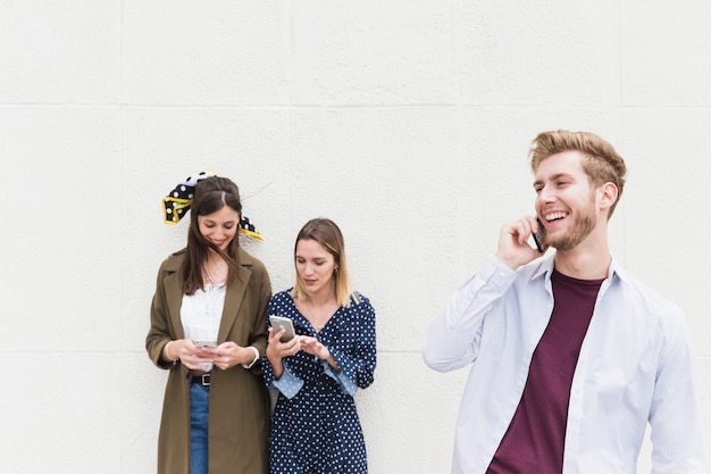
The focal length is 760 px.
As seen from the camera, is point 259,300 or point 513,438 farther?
point 259,300

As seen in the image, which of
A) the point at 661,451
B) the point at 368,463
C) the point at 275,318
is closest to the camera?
the point at 661,451

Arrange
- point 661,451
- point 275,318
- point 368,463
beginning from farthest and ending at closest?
point 368,463, point 275,318, point 661,451

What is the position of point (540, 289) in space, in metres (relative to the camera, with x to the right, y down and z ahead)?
(0.71, 0.20, 2.91)

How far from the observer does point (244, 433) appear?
392 centimetres

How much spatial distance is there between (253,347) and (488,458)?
1594mm

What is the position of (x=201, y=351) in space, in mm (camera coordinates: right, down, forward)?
(-753, 561, 3725)

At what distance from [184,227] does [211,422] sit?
1.16 m

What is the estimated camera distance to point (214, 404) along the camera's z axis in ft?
12.7

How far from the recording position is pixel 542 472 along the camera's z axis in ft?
8.63

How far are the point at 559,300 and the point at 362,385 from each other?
138 cm

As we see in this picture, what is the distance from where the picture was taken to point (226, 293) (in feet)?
13.1

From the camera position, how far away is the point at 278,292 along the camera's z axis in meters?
4.21

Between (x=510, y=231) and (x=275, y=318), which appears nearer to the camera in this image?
(x=510, y=231)

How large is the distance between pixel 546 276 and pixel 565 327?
205 mm

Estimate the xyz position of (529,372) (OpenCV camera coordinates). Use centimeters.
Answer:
(64, 49, 278)

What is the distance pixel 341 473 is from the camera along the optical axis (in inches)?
151

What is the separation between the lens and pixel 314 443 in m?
3.85

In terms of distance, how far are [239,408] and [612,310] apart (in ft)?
6.57

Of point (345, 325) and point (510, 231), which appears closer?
point (510, 231)

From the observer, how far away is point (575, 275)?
2.88 metres

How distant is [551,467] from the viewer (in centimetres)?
264

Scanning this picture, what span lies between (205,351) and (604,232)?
6.44ft
